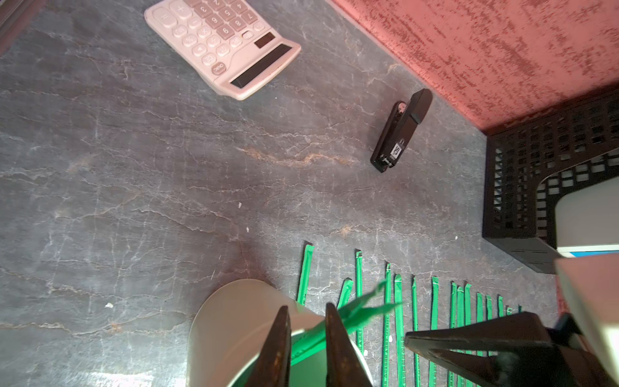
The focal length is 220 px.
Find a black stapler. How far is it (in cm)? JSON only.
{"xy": [407, 116], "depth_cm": 35.9}
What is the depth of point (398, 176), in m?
0.393
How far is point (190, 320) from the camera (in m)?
0.222
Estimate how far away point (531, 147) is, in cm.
47.0
